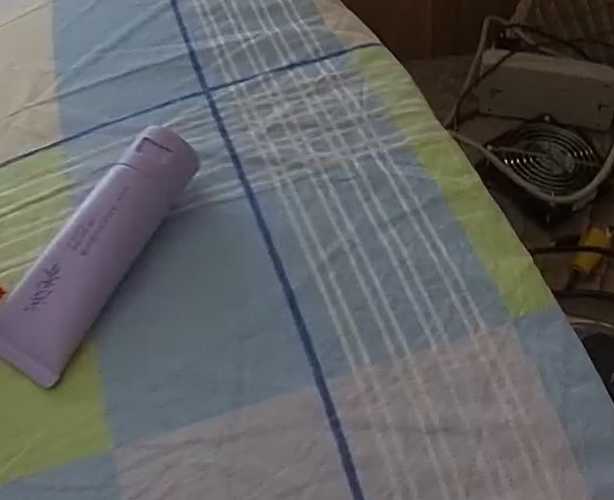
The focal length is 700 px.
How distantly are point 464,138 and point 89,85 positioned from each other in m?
0.45

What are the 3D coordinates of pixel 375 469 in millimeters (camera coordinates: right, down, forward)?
(23, 70, 220)

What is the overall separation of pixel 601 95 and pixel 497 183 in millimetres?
187

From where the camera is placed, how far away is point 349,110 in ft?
1.08

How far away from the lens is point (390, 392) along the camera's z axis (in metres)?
0.24

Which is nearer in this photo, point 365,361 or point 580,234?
point 365,361

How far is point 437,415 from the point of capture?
9.04 inches

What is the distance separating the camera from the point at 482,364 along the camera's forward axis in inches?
9.46

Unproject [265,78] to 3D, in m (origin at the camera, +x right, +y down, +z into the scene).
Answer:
(-0.019, -0.087, 0.351)

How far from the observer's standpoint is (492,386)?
0.23 m

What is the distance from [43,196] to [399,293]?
172 millimetres

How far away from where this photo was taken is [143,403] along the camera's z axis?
243 mm

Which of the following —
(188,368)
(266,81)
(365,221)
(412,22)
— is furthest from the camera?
(412,22)

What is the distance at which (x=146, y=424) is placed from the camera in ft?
0.78

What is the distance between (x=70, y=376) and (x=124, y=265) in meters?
0.05

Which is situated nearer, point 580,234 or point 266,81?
point 266,81

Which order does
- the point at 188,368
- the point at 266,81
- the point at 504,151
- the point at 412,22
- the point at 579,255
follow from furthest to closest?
the point at 412,22, the point at 504,151, the point at 579,255, the point at 266,81, the point at 188,368

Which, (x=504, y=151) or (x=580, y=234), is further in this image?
(x=504, y=151)

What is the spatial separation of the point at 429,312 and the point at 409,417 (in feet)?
0.14

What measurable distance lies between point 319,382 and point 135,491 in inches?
2.89

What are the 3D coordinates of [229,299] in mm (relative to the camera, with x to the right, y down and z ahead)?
(-29, 19, 268)

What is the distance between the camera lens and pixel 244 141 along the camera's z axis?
323 millimetres

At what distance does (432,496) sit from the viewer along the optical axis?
0.21 meters
